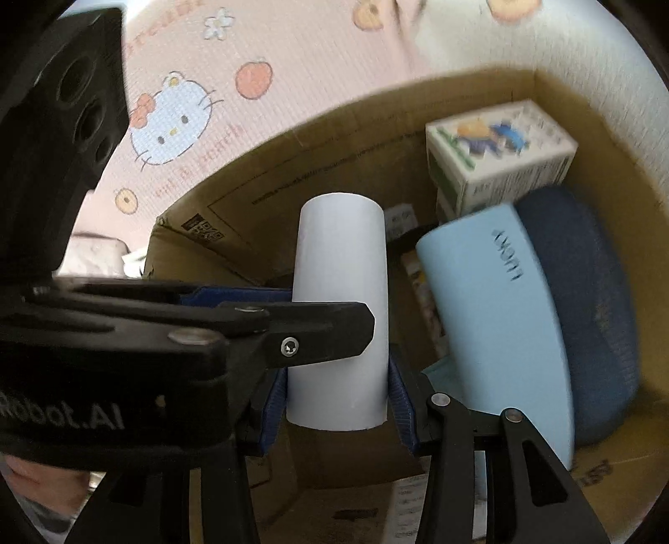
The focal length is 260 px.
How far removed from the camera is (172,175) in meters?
0.406

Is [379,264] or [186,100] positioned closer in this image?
[379,264]

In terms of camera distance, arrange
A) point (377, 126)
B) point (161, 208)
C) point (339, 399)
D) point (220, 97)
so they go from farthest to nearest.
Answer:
point (161, 208)
point (220, 97)
point (377, 126)
point (339, 399)

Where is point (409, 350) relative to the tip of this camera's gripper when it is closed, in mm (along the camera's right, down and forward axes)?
(69, 29, 102)

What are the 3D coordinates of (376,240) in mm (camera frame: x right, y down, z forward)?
(19, -18, 115)

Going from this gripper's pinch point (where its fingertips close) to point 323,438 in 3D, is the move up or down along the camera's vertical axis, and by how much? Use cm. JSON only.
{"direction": "down", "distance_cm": 12.9}

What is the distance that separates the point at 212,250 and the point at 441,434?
237mm

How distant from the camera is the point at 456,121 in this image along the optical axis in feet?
0.383

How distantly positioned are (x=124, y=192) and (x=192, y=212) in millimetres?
412

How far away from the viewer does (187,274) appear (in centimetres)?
21.5

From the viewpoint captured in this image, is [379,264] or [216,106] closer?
[379,264]

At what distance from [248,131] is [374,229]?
39.5cm

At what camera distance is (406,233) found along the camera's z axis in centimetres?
23.4

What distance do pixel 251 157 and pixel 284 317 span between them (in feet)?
0.400

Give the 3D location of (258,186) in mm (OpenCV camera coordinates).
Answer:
(-54, -66, 166)

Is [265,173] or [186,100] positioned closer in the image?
[265,173]

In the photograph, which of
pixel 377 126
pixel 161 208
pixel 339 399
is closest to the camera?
pixel 339 399

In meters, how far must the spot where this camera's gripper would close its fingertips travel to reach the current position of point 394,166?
0.124

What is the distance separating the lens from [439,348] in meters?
0.219

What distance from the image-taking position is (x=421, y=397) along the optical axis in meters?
0.081

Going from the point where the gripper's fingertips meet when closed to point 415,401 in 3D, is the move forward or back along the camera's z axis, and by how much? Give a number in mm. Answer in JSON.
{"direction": "back", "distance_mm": 50}

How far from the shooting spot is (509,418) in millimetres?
63

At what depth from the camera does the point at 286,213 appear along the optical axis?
193 millimetres

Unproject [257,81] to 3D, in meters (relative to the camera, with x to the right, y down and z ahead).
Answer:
(-0.128, -0.326, 0.312)

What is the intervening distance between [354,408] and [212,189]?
16.8 cm

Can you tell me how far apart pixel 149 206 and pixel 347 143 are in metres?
0.504

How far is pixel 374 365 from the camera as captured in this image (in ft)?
0.333
